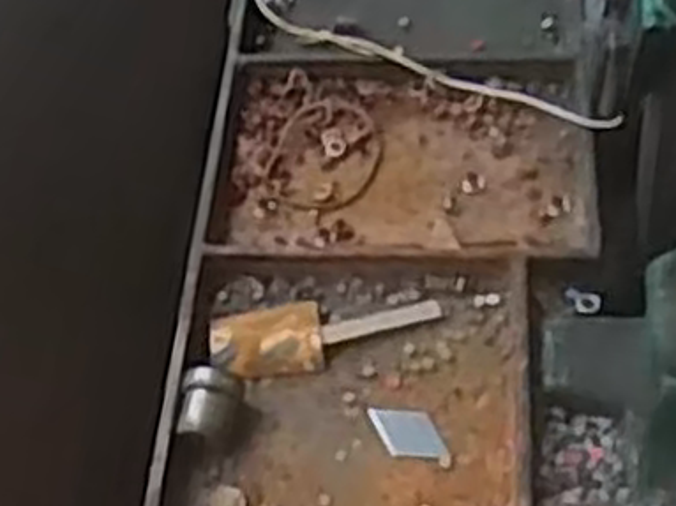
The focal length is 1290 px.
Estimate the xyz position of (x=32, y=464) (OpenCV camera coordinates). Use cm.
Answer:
(-18.3, 12.7, 77.2)

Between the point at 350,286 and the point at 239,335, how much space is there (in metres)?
0.048

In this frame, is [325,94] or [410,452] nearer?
[410,452]

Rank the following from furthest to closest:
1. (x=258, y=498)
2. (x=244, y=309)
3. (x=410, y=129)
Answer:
1. (x=410, y=129)
2. (x=244, y=309)
3. (x=258, y=498)

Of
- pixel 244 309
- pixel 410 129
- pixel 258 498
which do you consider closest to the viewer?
pixel 258 498

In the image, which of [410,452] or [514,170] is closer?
[410,452]

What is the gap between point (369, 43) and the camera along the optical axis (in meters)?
0.567

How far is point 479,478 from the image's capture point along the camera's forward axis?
44.1 cm

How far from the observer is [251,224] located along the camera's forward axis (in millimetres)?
515

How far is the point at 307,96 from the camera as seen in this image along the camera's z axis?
0.553 metres

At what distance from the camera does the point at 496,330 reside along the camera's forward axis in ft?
1.561

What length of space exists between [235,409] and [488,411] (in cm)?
8.9

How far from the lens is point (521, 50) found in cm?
56.5

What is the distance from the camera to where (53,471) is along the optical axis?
78.5 centimetres

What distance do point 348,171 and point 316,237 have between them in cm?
3.6

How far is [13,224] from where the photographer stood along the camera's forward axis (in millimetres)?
760

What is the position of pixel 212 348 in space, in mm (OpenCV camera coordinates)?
(-46, 35, 470)

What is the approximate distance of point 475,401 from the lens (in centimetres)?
45.9

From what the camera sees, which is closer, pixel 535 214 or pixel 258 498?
pixel 258 498

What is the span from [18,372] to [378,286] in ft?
1.138

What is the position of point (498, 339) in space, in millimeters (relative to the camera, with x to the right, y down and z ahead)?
(58, 31, 474)

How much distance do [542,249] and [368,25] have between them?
0.487 feet

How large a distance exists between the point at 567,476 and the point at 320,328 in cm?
10.4
